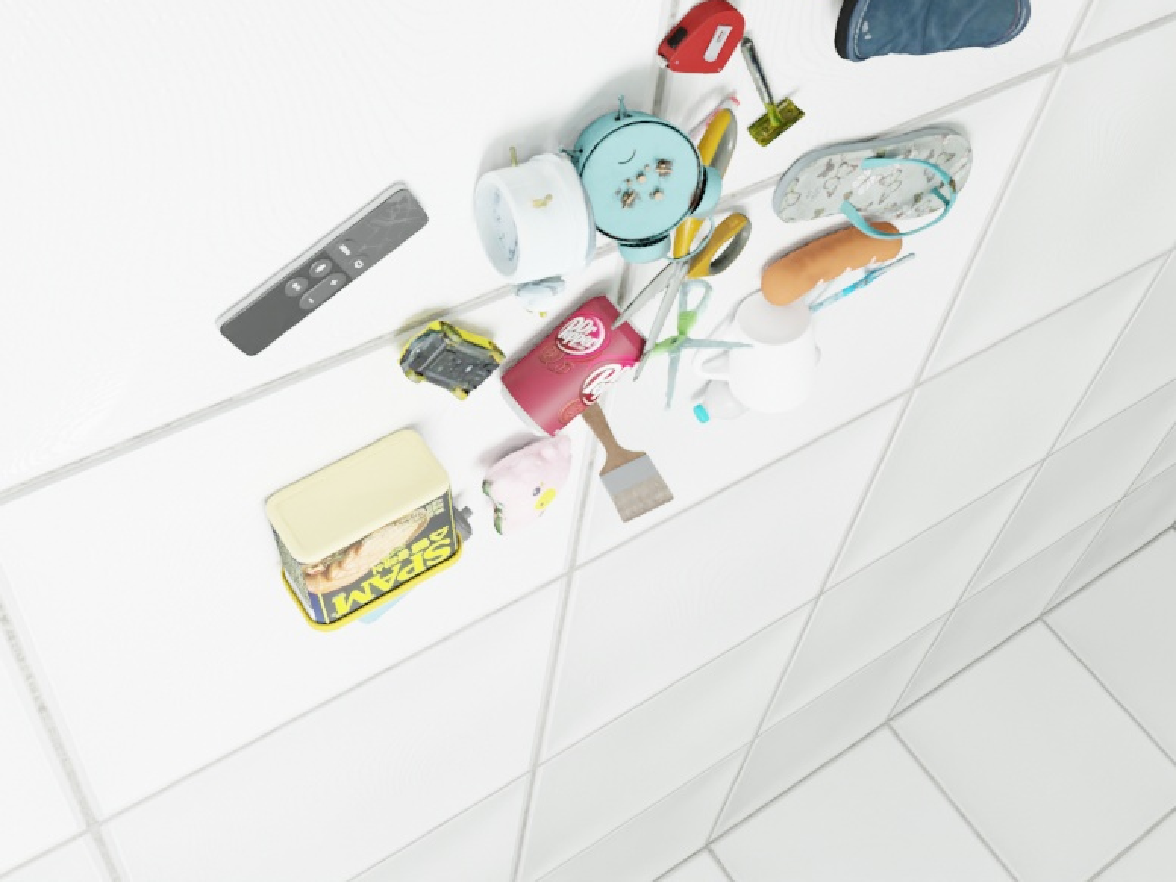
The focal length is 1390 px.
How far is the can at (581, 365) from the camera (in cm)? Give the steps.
Edge pixels: (522, 414), (630, 323)
True size ≈ 11.1 cm
Apparent size = sqrt((630 - 522)^2 + (414 - 323)^2) = 141 px
Distance from the camera = focal length * true size / apparent size = 1390 * 11.1 / 141 = 109.4 cm
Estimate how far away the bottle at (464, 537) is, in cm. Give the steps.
Edge pixels: (471, 506), (371, 624)
True size ≈ 13.1 cm
Apparent size = sqrt((471 - 371)^2 + (624 - 506)^2) = 155 px
Distance from the camera = focal length * true size / apparent size = 1390 * 13.1 / 155 = 117.5 cm
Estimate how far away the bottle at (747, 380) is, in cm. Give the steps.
Edge pixels: (695, 391), (815, 376)
True size ≈ 11.6 cm
Apparent size = sqrt((815 - 695)^2 + (391 - 376)^2) = 121 px
Distance from the camera = focal length * true size / apparent size = 1390 * 11.6 / 121 = 133.3 cm
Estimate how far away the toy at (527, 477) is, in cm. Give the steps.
Edge pixels: (482, 490), (572, 456)
True size ≈ 8.2 cm
Apparent size = sqrt((572 - 482)^2 + (490 - 456)^2) = 96 px
Distance from the camera = focal length * true size / apparent size = 1390 * 8.2 / 96 = 118.7 cm
